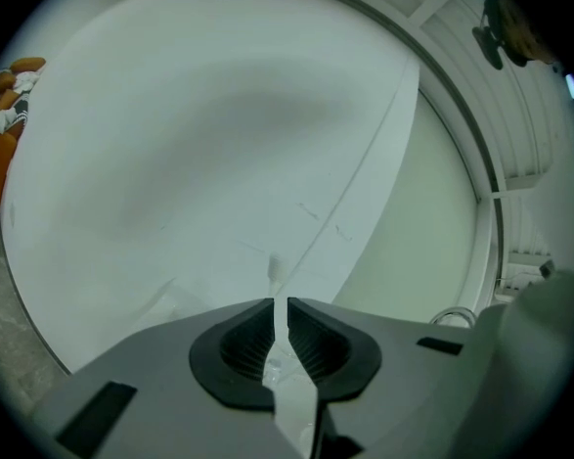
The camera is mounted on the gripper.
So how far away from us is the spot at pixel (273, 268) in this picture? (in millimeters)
211 millimeters

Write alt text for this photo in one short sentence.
A fisheye wrist-camera view of a gripper in front of a large, smooth white surface.

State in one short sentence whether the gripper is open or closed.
The gripper looks nearly closed, with only a narrow gap between its fingers.

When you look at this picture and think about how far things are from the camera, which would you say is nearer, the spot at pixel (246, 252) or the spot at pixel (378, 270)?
The spot at pixel (246, 252)

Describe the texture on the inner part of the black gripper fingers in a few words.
Rows of narrow parallel ridges

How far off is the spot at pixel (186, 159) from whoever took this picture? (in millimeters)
181 millimeters

